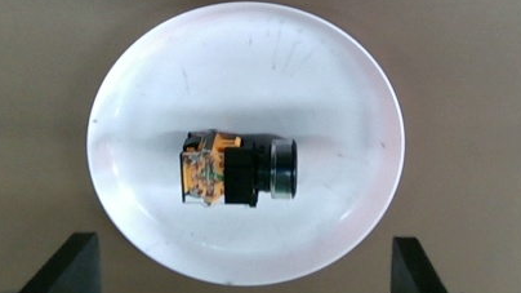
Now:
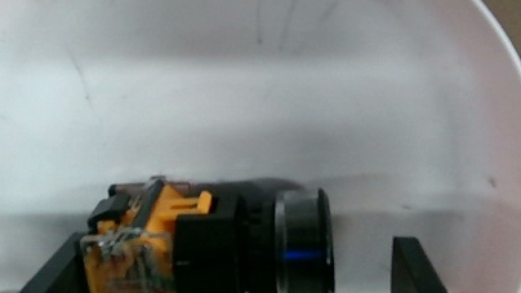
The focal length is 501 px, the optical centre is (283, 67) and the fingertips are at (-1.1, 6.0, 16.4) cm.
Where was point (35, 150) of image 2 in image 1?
[155, 112]
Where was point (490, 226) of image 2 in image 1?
[380, 166]
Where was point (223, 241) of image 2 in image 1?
[246, 160]
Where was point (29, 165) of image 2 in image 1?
[150, 119]
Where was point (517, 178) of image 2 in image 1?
[393, 144]
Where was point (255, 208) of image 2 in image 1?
[261, 146]
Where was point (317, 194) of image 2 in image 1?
[292, 142]
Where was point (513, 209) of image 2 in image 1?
[391, 158]
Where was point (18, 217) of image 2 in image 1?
[141, 145]
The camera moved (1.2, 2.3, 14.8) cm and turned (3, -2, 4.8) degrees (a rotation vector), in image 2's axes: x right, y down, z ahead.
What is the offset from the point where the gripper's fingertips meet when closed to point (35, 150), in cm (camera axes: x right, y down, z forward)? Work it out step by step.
Same point in image 1: (155, 112)
Lens distortion: small
Corrected for the turn = (155, 112) rotated by (-3, 2, -4.8) degrees = (178, 148)
Parallax in x = 178 - 35 = 143 px
Pixels from centre = 178 - 283 = -105 px
Depth = (focal length · move right - pixels from centre · move ahead) / parallax = (501 · 1.2 - (-105) · 14.8) / 143 = (601.2 - (-1554)) / 143 = 2155.2 / 143 = 15.1 cm
Right of the camera = (x - centre x) · depth / focal length = (35 - 283) · 15.1 / 501 = -7.5 cm
Down from the camera = (y - centre y) · depth / focal length = (150 - 67) · 15.1 / 501 = 2.5 cm
From the fingertips = (right, down, depth) - fingertips = (-7.5, 2.5, 15.1) - (-1.1, 6.0, 16.4) = (-6.4, -3.5, -1.3) cm
Would closing now pinch that exact spot? no
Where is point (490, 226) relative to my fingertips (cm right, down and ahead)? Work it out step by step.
Same point in image 1: (380, 166)
Lens distortion: small
Corrected for the turn = (380, 166) rotated by (-3, 2, -4.8) degrees = (409, 185)
Parallax in x = 409 - 490 = -81 px
Pixels from centre = 409 - 283 = 126 px
Depth = (focal length · move right - pixels from centre · move ahead) / parallax = (501 · 1.2 - 126 · 14.8) / (-81) = (601.2 - 1864.8) / (-81) = -1263.6 / (-81) = 15.6 cm
Right of the camera = (x - centre x) · depth / focal length = (490 - 283) · 15.6 / 501 = 6.4 cm
Down from the camera = (y - centre y) · depth / focal length = (226 - 67) · 15.6 / 501 = 5.0 cm
From the fingertips = (right, down, depth) - fingertips = (6.4, 5.0, 15.6) - (-1.1, 6.0, 16.4) = (7.5, -1.0, -0.8) cm
Would closing now pinch that exact spot? no
